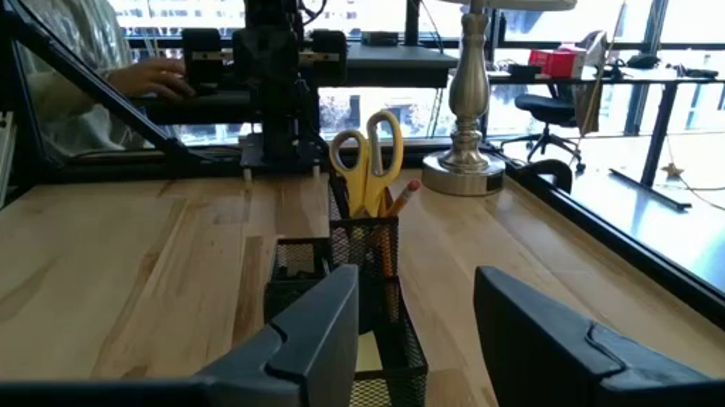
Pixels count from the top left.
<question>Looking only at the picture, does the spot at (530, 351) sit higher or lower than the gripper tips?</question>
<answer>The spot at (530, 351) is lower in the picture.</answer>
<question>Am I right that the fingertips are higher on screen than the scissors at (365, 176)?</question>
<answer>No.</answer>
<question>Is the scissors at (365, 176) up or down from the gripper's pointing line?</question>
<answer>It's down.</answer>
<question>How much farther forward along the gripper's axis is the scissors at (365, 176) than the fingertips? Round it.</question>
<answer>29 cm more.</answer>
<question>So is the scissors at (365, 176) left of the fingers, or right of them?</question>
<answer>Left for the scissors at (365, 176).</answer>
